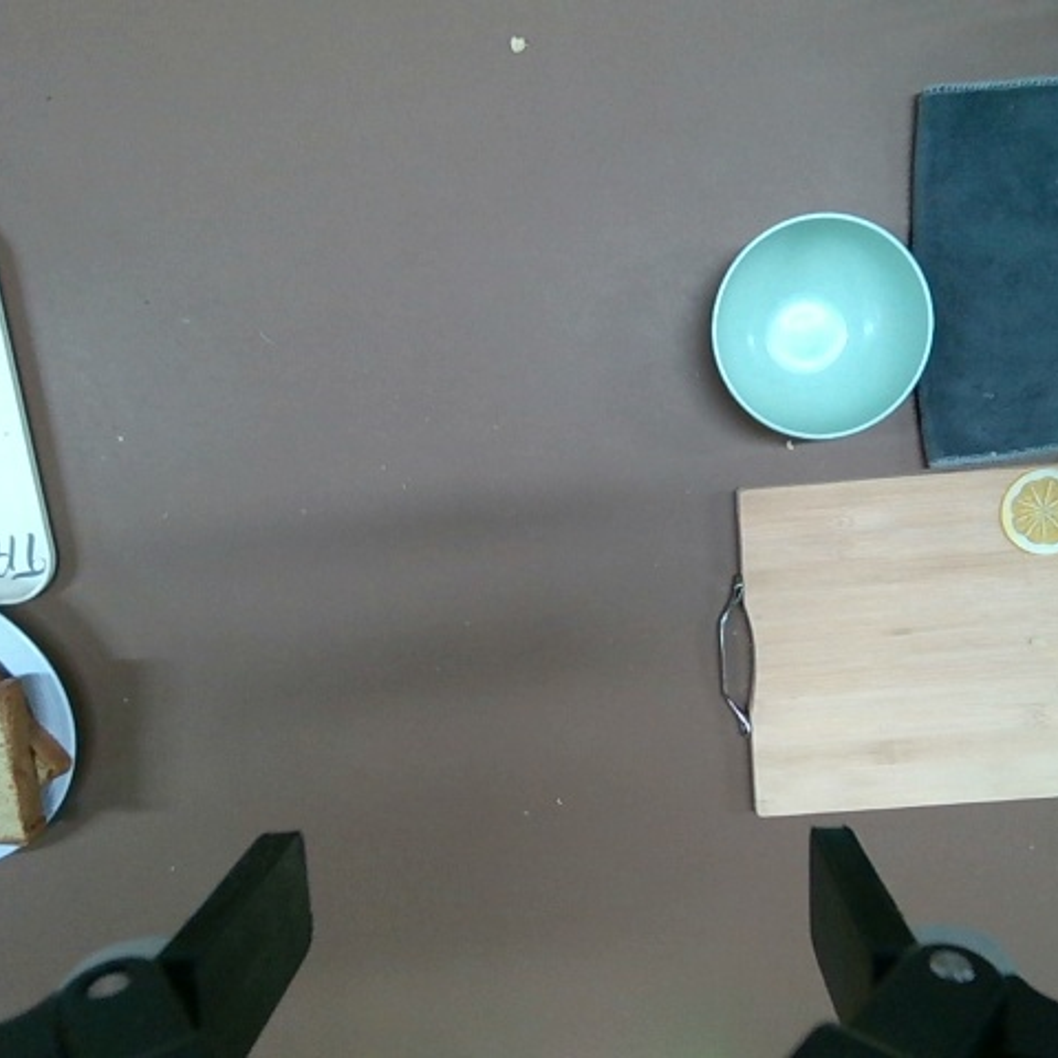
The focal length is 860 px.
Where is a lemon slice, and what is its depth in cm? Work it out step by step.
Position in the image: (1045, 508)
Endpoints: (1045, 468), (1045, 554)
Apparent size = 554 − 468 = 86 px
Real size ≈ 5.8 cm
Distance = focal length × real size / apparent size = 860 × 5.8 / 86 = 58.0 cm
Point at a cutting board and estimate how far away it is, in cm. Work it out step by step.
Position in the image: (924, 649)
Endpoints: (978, 469), (999, 799)
Apparent size = √((999 − 978)² + (799 − 469)²) = 331 px
Real size ≈ 23.8 cm
Distance = focal length × real size / apparent size = 860 × 23.8 / 331 = 61.8 cm
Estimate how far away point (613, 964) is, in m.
0.642
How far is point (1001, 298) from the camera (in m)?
0.557
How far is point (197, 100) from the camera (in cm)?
54.4
